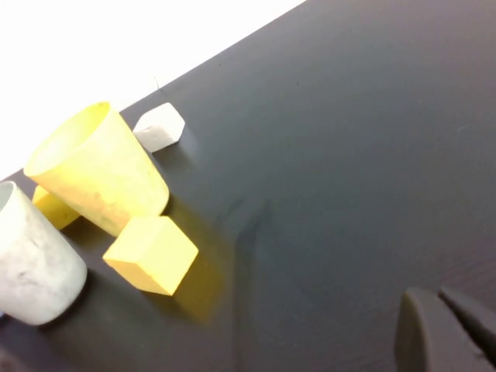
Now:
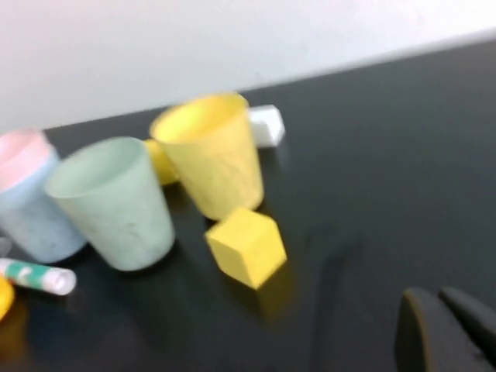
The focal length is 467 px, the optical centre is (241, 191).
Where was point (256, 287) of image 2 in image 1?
[171, 292]
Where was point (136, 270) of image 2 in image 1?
[53, 319]
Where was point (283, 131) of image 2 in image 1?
[182, 124]
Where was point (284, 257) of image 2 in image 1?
[196, 250]
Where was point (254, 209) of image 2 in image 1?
[161, 212]
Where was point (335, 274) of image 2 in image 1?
[249, 251]
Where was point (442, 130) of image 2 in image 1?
[330, 68]
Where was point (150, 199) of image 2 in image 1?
[37, 239]
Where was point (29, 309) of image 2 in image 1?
out of view
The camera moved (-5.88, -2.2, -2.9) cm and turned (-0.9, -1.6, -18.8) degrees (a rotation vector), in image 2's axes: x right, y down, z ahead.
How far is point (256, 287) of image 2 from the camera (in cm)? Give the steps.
Match in image 1: (171, 292)
Lens distortion: small
Without the rotation = (171, 292) rotated by (0.9, 1.6, 18.8) degrees = (157, 258)
Parallax in x = 157 - 256 = -99 px
Pixels from centre = 157 - 241 = -84 px
Depth = (focal length * move right - pixels from centre * move ahead) / parallax = (467 * (-5.88) - (-84) * (-2.9)) / (-99) = (-2745.96 - 243.6) / (-99) = -2989.56 / (-99) = 30.2 cm
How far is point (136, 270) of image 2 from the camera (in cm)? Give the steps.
Match in image 1: (53, 319)
Lens distortion: small
Without the rotation = (53, 319) rotated by (0.9, 1.6, 18.8) degrees = (39, 246)
Parallax in x = 39 - 136 = -97 px
Pixels from centre = 39 - 241 = -202 px
Depth = (focal length * move right - pixels from centre * move ahead) / parallax = (467 * (-5.88) - (-202) * (-2.9)) / (-97) = (-2745.96 - 585.8) / (-97) = -3331.76 / (-97) = 34.3 cm
